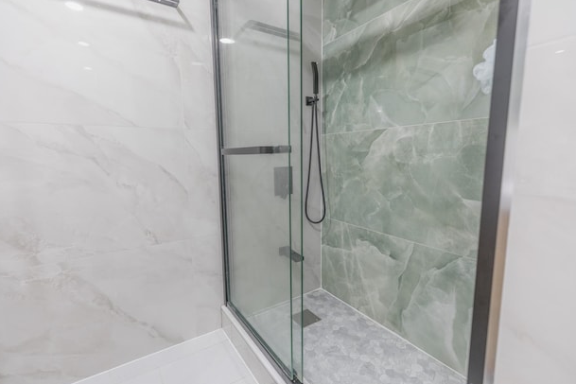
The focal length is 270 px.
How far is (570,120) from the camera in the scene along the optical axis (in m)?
0.36

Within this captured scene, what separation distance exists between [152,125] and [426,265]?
1505 mm

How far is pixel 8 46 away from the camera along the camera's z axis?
1.02 metres

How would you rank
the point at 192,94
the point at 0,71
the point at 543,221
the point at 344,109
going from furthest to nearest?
the point at 344,109 > the point at 192,94 > the point at 0,71 > the point at 543,221

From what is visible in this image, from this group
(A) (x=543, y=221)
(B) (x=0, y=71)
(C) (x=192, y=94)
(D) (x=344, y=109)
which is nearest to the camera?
(A) (x=543, y=221)

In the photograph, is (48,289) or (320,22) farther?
(320,22)

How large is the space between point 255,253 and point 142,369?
827 millimetres

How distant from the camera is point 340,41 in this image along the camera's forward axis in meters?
1.68

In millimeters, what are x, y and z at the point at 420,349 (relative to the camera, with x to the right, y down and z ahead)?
(687, 816, 1405)

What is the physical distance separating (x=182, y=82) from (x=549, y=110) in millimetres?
1421

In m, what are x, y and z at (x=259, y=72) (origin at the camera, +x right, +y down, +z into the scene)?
(-0.12, -0.51, 1.16)

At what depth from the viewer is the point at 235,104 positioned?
1.38 metres

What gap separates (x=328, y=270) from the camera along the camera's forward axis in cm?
195

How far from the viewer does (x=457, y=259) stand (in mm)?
1219

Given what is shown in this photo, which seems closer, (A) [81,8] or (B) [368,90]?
(A) [81,8]

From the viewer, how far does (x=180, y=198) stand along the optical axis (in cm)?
143

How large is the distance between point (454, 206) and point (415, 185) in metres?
0.20

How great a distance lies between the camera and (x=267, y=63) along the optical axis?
3.58 ft

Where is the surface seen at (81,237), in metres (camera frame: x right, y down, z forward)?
(-0.91, 0.20, 1.21)

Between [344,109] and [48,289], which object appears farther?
[344,109]

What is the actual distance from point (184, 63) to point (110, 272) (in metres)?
1.08

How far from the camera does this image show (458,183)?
1.19m

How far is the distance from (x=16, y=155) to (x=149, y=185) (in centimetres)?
48
